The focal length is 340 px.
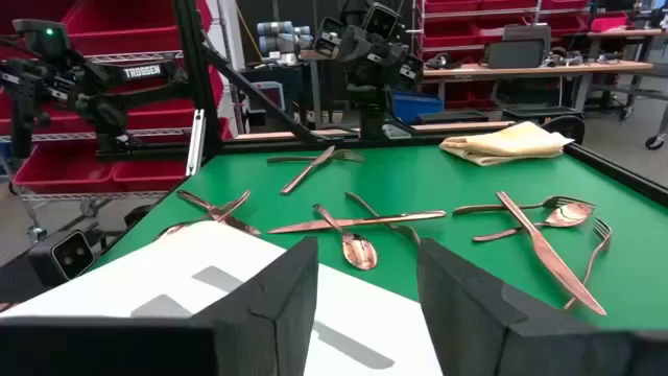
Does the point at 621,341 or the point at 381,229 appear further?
the point at 381,229

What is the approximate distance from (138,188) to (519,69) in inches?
115.41

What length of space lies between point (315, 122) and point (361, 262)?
2715 millimetres

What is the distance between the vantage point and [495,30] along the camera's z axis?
3.129m

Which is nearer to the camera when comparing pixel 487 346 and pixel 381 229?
pixel 487 346

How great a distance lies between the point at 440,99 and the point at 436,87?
14.03 inches

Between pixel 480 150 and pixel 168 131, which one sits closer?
pixel 480 150

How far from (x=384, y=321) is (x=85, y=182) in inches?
83.44

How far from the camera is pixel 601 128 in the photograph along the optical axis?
3628 millimetres

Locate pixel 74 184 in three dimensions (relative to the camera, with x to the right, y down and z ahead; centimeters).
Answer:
(-143.9, -3.1, 184.3)

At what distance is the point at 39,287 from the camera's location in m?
0.361

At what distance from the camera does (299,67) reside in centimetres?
268.8

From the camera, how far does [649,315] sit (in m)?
0.284

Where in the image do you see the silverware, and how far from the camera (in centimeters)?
(356, 221), 44.1 centimeters

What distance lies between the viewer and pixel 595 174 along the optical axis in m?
0.553

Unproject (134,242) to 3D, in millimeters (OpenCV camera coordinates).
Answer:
(-257, 68, 428)

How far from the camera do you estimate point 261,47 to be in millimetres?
2644

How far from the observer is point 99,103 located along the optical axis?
2.361ft
